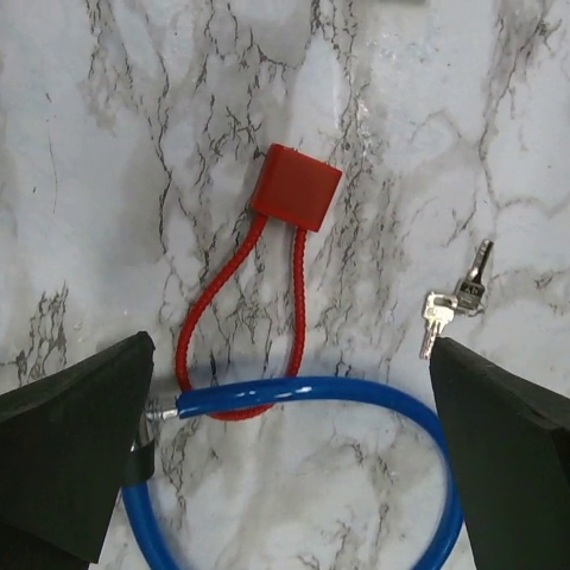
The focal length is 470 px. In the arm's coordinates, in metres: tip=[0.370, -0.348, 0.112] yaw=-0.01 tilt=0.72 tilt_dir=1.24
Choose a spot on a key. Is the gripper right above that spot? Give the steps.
Key: pixel (441, 308)
Spot straight below the gripper: (250, 294)
Error right in the image ≈ 0.108 m
Error up in the image ≈ -0.014 m
Image right, in the arm's axes = (cos(yaw), sin(yaw)) = (cos(-0.01), sin(-0.01)) = (1.000, -0.010)
Image up, in the arm's axes = (-sin(yaw), cos(yaw)) = (0.010, 1.000)
Move = error right × image right + error up × image up = 0.108 × (1.000, -0.010) + (-0.014) × (0.010, 1.000) = (0.108, -0.015) m
Target = tip + move = (0.370, -0.348) + (0.108, -0.015) = (0.478, -0.363) m
Length of the move = √(0.108² + (-0.015)²) = 0.109 m
Lined up (within 0.02 m)? 0.109 ≥ 0.02, so no
